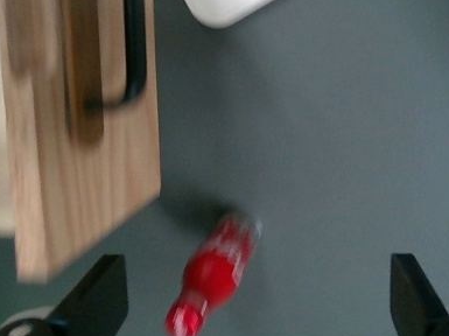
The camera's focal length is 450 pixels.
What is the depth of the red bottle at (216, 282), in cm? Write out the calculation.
Actual size: about 4.8 cm
Edge pixels: (186, 267), (234, 291)
Size in pixels = sqrt((234 - 186)^2 + (291 - 267)^2) = 54 px
Distance from the camera = focal length * actual size / size in pixels = 450 * 4.8 / 54 = 40.0 cm
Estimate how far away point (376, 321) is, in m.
0.520
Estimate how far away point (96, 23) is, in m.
0.240
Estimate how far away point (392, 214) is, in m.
0.501
